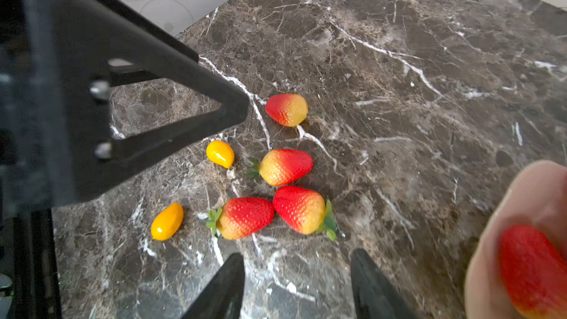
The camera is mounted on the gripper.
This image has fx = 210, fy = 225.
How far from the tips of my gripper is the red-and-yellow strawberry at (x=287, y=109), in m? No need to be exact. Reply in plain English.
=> From the end effector fingertips to the red-and-yellow strawberry at (x=287, y=109) it is 0.18 m.
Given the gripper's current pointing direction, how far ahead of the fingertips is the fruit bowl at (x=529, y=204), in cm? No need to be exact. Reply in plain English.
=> Along where the gripper points, the separation between its tips and the fruit bowl at (x=529, y=204) is 6 cm.
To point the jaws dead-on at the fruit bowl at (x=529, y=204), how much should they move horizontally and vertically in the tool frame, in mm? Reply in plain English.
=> To center the fruit bowl at (x=529, y=204) on the tool axis, the gripper moves 180 mm to the right and 25 mm down.
